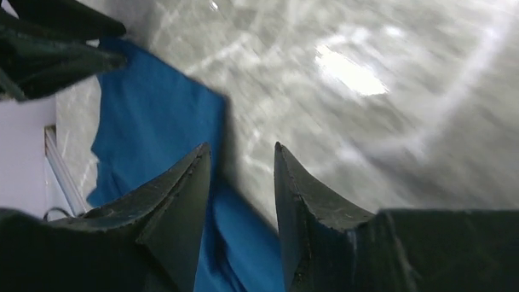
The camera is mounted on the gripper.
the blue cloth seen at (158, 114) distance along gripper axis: 3 inches
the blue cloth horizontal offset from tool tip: Left: 3 inches
